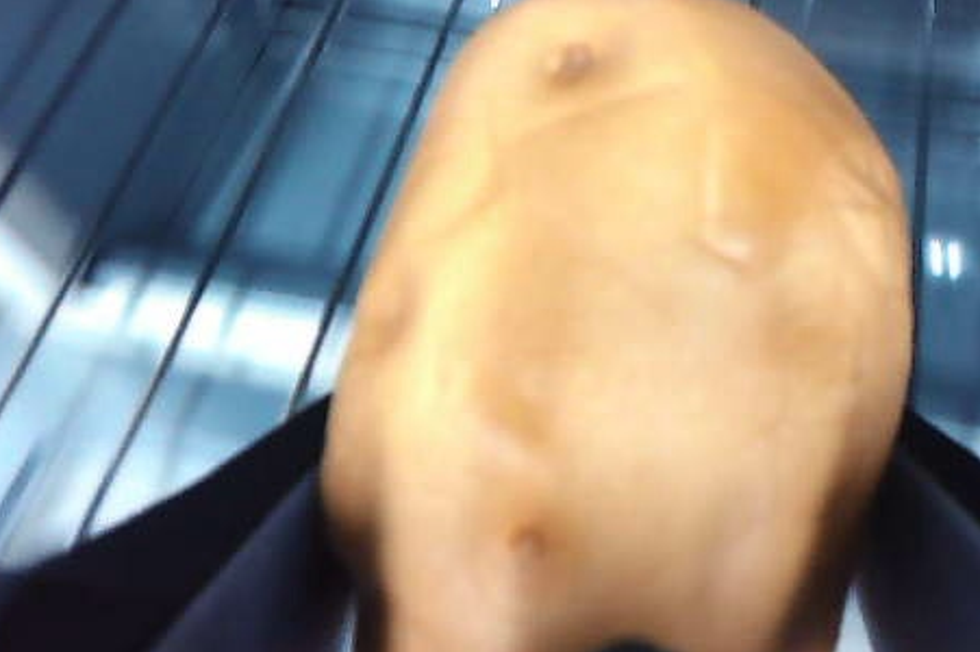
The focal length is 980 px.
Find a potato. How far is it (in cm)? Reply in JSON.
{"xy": [618, 398], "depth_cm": 7.8}
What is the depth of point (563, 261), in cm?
8.1
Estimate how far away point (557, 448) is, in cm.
7.6
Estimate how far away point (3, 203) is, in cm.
18.5
